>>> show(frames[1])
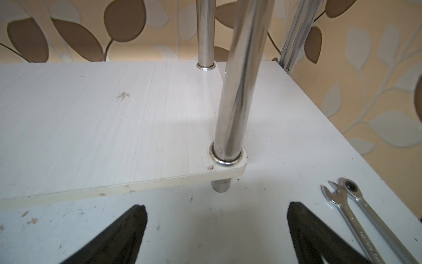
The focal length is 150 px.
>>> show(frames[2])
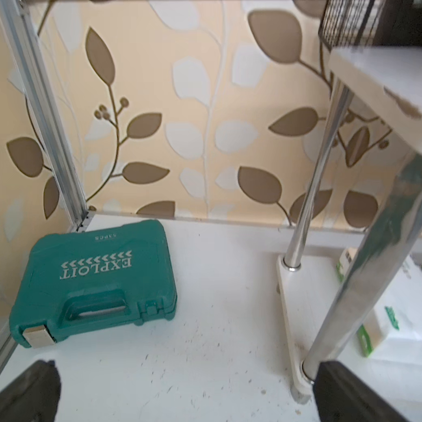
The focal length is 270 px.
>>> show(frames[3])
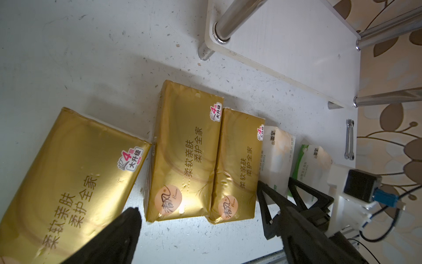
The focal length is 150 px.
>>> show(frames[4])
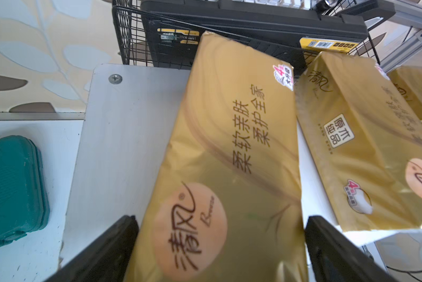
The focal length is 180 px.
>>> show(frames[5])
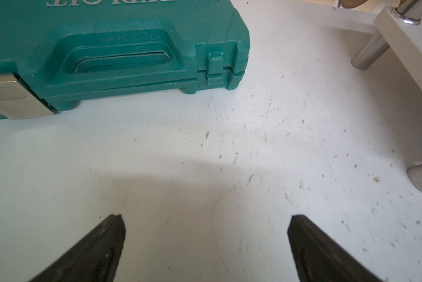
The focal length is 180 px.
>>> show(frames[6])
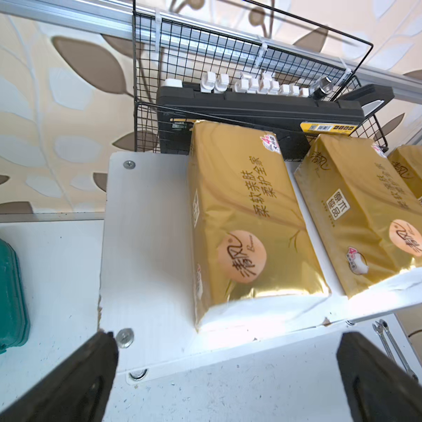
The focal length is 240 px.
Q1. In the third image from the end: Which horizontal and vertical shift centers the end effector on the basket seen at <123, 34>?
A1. Left: 96 mm and up: 83 mm

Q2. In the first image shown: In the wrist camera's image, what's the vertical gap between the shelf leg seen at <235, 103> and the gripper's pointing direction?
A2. Up: 62 mm

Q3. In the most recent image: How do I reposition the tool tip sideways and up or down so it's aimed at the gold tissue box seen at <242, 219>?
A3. Right: 10 mm and up: 11 mm

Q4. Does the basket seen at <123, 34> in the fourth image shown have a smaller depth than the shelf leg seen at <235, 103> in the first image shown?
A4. Nope

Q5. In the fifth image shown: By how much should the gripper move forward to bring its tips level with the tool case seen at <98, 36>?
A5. Approx. 108 mm

